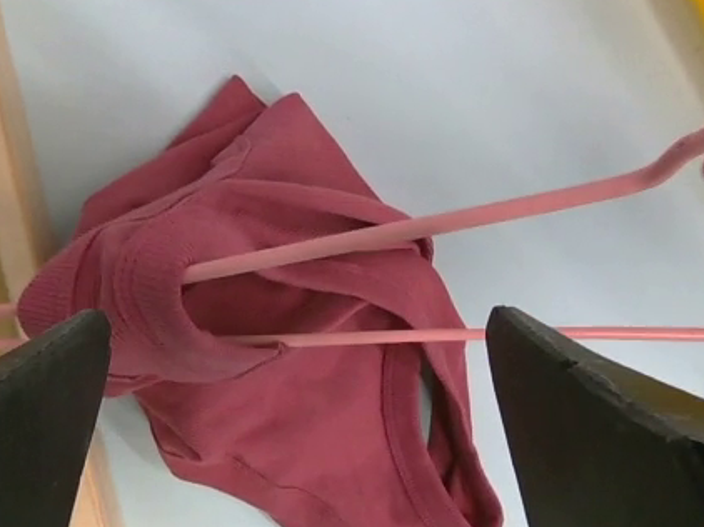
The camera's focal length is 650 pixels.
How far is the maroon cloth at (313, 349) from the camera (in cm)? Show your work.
Physical size ~ 16.8 cm
Edge pixels: (175, 472), (430, 247)
Apparent size = sqrt((430 - 175)**2 + (472 - 247)**2) = 340 px
Distance = focal length * physical size / apparent size = 650 * 16.8 / 340 = 32.1 cm
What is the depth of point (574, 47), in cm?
39.4
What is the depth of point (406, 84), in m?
0.372
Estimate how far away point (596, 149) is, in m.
0.397
